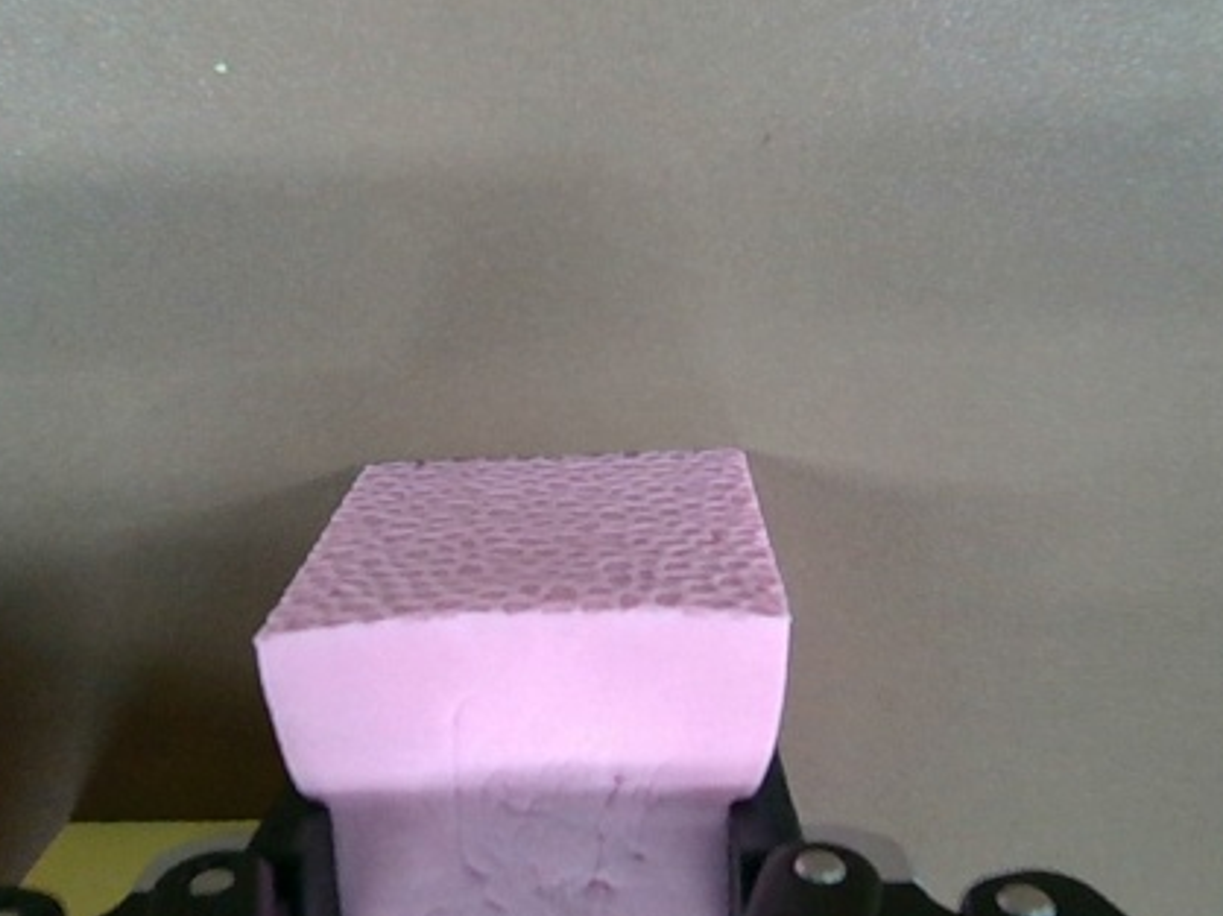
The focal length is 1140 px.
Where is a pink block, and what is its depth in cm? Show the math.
Pixel: (525, 659)
Endpoints: (290, 768), (772, 748)
Apparent size = √((772 - 290)² + (768 - 748)²) = 482 px
Physical size ≈ 5.3 cm
Distance = focal length × physical size / apparent size = 1140 × 5.3 / 482 = 12.5 cm
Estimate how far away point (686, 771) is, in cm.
12.3
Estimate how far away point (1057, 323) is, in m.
0.175
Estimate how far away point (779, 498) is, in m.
0.181
